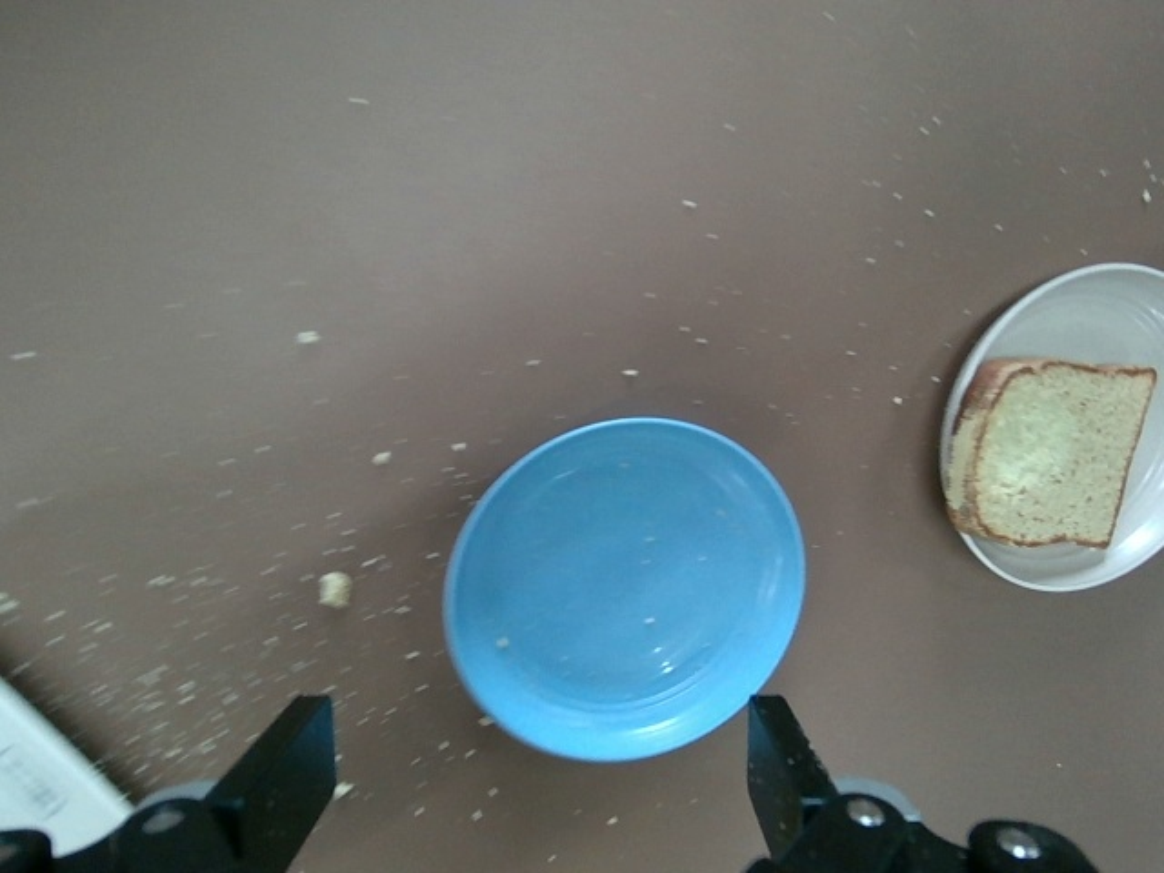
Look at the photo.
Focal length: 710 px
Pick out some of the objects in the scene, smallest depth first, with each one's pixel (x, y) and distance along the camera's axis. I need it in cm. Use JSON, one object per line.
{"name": "bread crumb", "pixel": [335, 588], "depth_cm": 37.2}
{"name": "blue plate", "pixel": [622, 590], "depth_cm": 39.7}
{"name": "bread slice", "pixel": [1044, 448], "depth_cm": 39.9}
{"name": "white plate", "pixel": [1113, 313], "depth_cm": 42.0}

